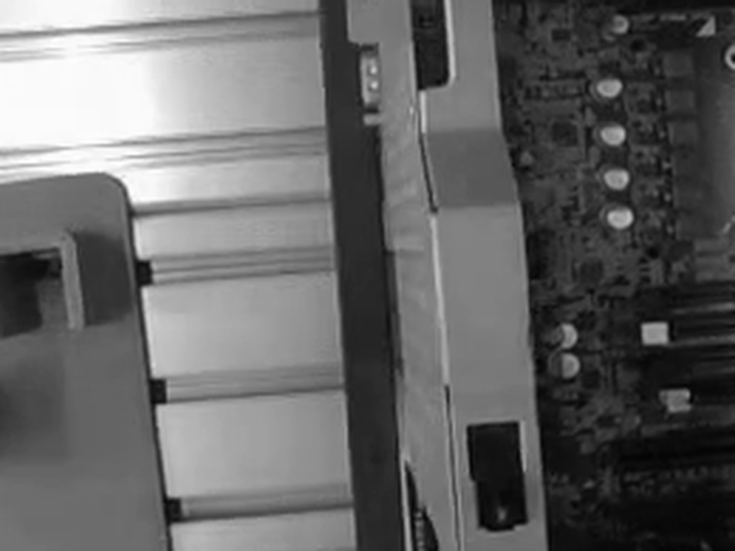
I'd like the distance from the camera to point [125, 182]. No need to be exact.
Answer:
~37 cm.
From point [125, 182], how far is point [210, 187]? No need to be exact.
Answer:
~3 cm.
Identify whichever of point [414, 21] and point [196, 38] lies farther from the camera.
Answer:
Point [196, 38].
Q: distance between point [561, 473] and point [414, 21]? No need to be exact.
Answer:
~19 cm.
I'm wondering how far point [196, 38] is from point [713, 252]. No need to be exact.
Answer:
~18 cm.
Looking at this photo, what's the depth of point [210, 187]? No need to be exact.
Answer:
~37 cm.
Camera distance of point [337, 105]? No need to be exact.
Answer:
~35 cm.
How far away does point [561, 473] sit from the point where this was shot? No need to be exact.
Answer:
~36 cm.
